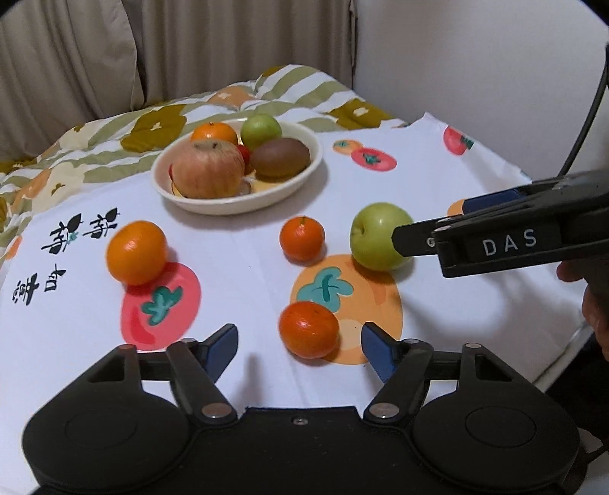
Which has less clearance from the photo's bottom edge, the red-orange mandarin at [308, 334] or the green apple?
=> The red-orange mandarin.
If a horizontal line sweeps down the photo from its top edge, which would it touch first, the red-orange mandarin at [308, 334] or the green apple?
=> The green apple.
